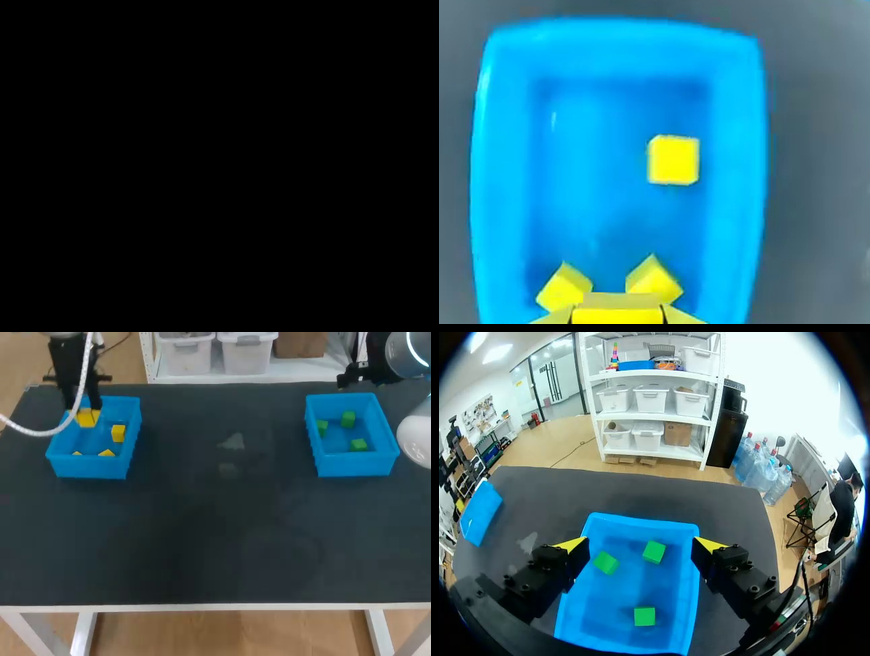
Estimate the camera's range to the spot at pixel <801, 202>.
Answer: roughly 23.5 cm
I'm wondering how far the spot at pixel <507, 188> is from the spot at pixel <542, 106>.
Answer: roughly 7.6 cm
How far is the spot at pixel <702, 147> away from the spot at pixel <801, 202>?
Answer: roughly 11.2 cm
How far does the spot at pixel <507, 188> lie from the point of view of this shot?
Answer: roughly 16.8 cm
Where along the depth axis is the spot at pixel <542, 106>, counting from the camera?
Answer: roughly 21.0 cm
